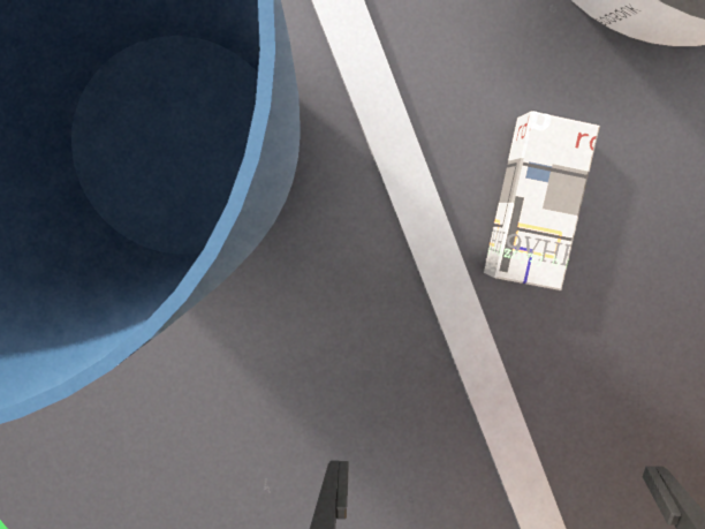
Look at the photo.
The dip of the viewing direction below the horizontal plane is 84°.
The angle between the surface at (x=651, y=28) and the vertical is 7°.
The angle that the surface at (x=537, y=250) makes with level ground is 0°.
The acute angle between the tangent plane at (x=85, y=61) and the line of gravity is 7°.
